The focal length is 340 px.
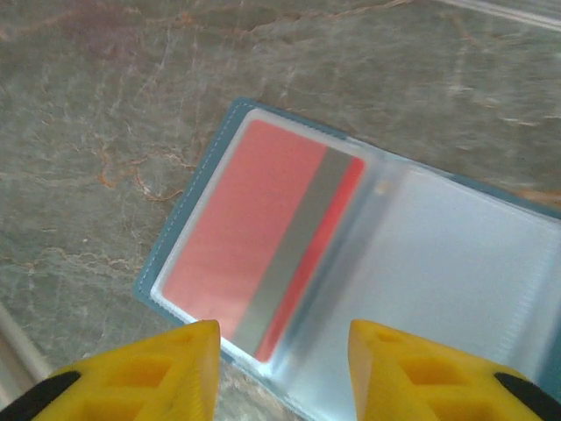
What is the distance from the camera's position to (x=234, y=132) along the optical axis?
6.35 inches

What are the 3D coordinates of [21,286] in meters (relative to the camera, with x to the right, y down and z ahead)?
(-0.140, 0.042, 0.181)

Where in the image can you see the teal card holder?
(188, 196)

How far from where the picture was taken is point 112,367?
0.066 metres

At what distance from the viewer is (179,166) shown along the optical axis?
17.0cm

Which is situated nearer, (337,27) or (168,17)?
(337,27)

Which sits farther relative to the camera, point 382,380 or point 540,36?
point 540,36

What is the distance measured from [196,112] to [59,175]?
0.296 ft

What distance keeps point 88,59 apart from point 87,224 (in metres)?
0.107

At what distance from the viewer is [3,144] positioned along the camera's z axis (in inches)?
8.43

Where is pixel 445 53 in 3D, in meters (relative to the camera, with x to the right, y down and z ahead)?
(0.069, -0.065, 0.144)

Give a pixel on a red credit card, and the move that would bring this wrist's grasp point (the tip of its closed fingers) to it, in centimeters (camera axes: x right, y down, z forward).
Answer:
(254, 237), offset (-1.2, -2.3, 4.5)

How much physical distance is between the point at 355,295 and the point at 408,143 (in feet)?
0.213

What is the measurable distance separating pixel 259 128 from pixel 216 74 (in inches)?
2.02

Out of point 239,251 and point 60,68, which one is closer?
point 239,251

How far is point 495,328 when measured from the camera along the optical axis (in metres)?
0.108

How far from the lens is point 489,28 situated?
5.57 inches

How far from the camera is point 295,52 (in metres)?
0.167

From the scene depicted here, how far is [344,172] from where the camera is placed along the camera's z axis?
13.4 centimetres
